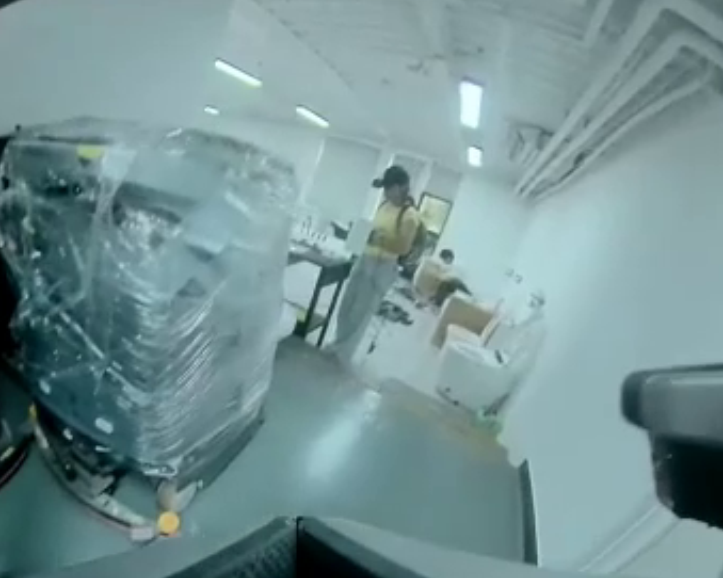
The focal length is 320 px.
Camera-to-surface at <308, 457> range, in feet? No need to be exact. -> 4 ft, roughly.
Can you tell how far the surface at <316, 361> is from the camera, in feet? No need to be exact. -> 7 ft, roughly.
How far does the surface at <466, 480> sit from the surface at <244, 519>, in feet? No need to be exact. -> I'd say 4 ft.
Range to the surface at <466, 480>, in feet? No need to be exact. -> Estimated at 5 ft.
